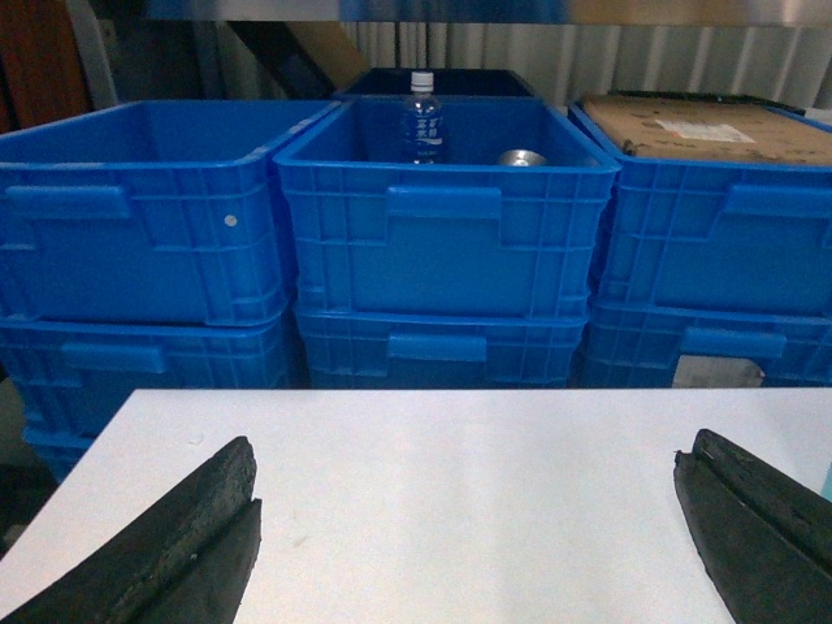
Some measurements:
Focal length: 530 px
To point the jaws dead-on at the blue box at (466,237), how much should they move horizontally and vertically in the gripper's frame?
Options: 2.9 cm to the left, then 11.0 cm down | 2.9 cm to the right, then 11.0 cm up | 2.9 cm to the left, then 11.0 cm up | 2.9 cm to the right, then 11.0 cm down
2.9 cm to the right, then 11.0 cm down
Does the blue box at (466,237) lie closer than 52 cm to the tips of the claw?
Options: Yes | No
Yes
